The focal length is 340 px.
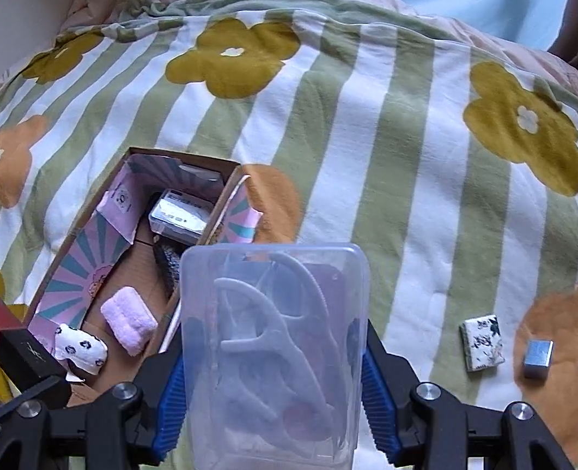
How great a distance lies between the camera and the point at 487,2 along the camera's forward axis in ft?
2.114

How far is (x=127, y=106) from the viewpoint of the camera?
52.6 cm

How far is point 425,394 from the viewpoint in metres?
0.074

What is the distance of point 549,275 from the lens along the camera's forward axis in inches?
13.69

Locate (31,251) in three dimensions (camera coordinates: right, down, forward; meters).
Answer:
(-0.442, 0.028, 0.448)

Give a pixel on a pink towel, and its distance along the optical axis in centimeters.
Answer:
[128,318], 34.2 centimeters

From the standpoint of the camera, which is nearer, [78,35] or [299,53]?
[299,53]

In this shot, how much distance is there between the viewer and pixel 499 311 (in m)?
0.351

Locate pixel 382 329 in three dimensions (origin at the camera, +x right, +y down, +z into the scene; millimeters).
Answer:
(107, 107, 359)

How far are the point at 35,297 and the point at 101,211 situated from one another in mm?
133

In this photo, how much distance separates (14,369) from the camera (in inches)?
3.58

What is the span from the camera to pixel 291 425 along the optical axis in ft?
0.307

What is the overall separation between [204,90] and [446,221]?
1.435ft

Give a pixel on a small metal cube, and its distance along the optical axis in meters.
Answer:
(538, 358), 0.293 meters

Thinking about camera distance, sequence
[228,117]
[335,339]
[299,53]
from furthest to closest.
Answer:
[299,53], [228,117], [335,339]

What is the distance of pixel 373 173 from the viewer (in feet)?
1.449

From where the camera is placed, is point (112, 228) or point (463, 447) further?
point (112, 228)

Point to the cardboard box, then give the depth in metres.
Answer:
(76,245), 0.335 metres

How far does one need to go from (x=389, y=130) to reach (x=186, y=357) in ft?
1.412

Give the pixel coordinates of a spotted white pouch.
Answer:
[81,348]

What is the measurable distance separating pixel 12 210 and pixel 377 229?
0.615m

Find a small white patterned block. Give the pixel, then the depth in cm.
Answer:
[482, 342], 32.3 cm
